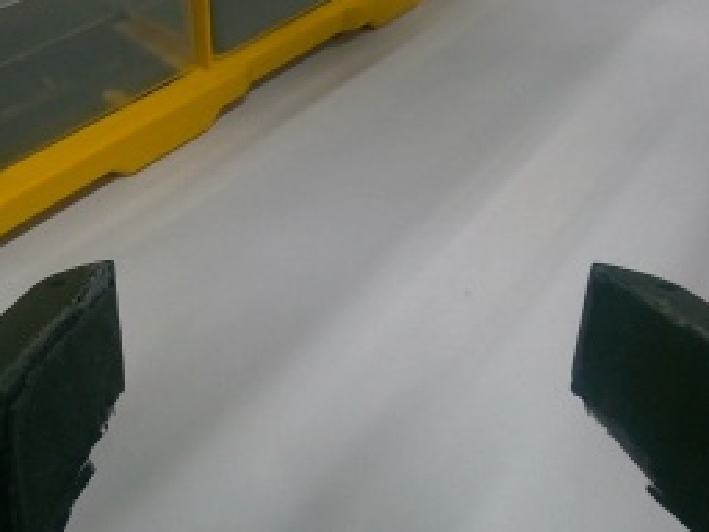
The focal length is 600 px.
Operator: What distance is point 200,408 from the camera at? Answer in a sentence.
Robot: The estimated depth of point 200,408 from the camera is 20.0 cm.
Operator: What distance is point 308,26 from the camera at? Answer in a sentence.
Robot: The estimated depth of point 308,26 from the camera is 32.3 cm.
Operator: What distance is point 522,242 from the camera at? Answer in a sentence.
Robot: The estimated depth of point 522,242 from the camera is 26.9 cm.
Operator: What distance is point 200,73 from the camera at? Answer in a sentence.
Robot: The estimated depth of point 200,73 from the camera is 27.9 cm.
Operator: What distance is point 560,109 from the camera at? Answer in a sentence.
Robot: The estimated depth of point 560,109 from the camera is 33.7 cm.
